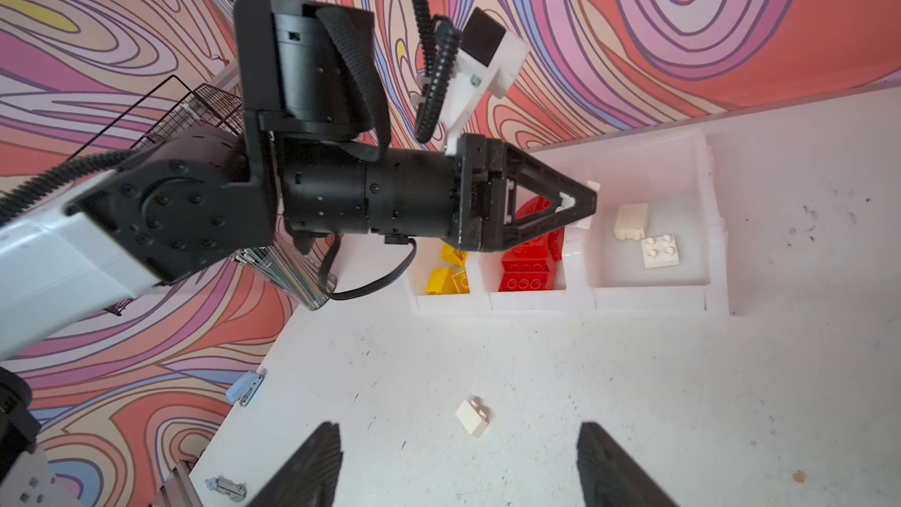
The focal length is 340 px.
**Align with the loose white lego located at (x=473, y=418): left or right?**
Should be right.

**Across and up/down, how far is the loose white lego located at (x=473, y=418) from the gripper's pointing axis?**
Go 2.5 cm right and 23.1 cm down.

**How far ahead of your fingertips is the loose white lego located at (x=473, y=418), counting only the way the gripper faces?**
18.7 cm forward.

